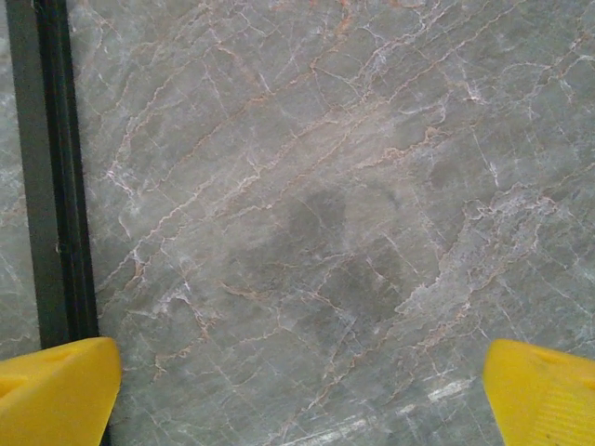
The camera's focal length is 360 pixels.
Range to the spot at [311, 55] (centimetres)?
18.5 cm
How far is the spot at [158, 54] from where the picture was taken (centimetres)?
18.8 cm
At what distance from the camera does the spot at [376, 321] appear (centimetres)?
18.6 cm
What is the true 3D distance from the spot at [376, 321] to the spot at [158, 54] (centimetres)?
17.9 cm
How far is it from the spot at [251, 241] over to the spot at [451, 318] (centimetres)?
11.0 cm
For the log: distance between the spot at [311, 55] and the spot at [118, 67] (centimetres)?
10.2 cm
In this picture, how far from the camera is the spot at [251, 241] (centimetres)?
18.8 cm
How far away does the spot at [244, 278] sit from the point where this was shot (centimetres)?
18.9 cm
